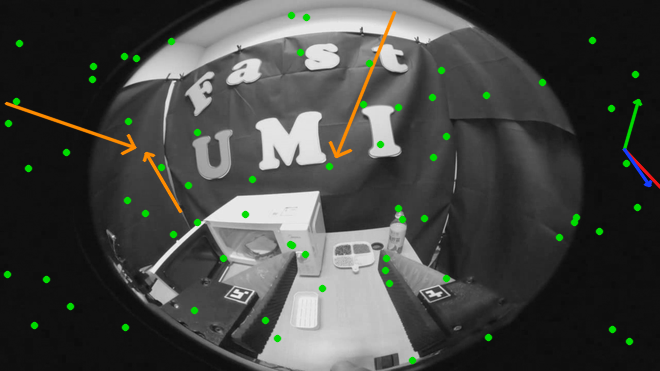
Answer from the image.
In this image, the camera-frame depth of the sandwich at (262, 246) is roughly 604 mm.
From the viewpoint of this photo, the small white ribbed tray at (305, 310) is 347 mm away.
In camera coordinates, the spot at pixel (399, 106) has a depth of 695 mm.
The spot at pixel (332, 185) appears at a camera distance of 854 mm.
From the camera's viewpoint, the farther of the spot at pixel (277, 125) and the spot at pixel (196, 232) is the spot at pixel (277, 125).
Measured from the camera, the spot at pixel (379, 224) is 908 mm away.
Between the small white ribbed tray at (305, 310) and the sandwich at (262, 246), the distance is 359 mm.
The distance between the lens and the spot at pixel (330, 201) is 879 mm.
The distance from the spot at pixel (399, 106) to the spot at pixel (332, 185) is 594 mm.
